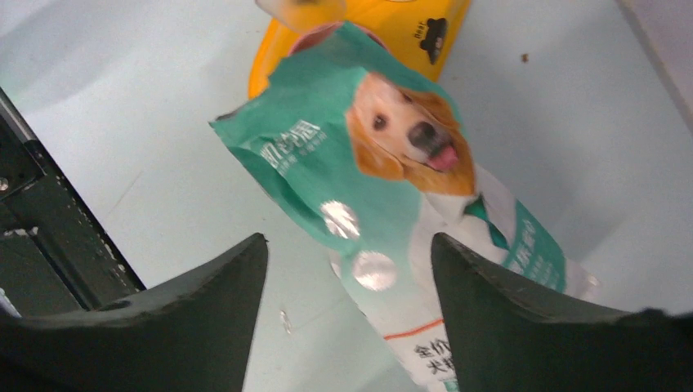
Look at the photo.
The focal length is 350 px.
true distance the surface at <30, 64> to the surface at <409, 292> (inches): 19.1
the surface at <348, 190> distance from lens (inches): 11.5
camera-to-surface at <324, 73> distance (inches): 10.8
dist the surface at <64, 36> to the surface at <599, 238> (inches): 28.0
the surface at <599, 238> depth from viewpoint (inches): 18.5
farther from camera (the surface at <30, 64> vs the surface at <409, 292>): surface at <30, 64>
